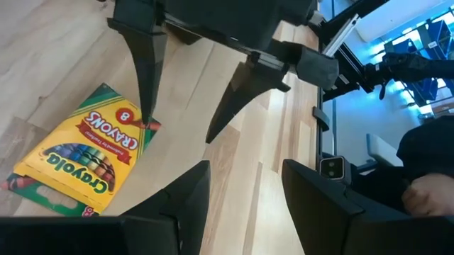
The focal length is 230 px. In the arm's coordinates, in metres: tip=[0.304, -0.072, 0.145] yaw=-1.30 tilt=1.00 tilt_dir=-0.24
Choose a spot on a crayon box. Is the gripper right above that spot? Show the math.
Crayon box: pixel (84, 157)
Where the gripper would land: (140, 208)
Error right in the image: about -0.058 m
Error up in the image: about 0.034 m
Image right, in the arm's axes = (cos(yaw), sin(yaw)) = (cos(-1.30), sin(-1.30)) = (0.267, -0.964)
Image up, in the arm's axes = (-sin(yaw), cos(yaw)) = (0.964, 0.267)
Move = error right * image right + error up * image up = -0.058 * (0.267, -0.964) + 0.034 * (0.964, 0.267) = (0.017, 0.065) m
Target = tip + move = (0.304, -0.072) + (0.017, 0.065) = (0.321, -0.007) m
Length of the move = sqrt(0.017^2 + 0.065^2) = 0.067 m
Lined up (within 0.02 m)? 0.067 >= 0.02, so no
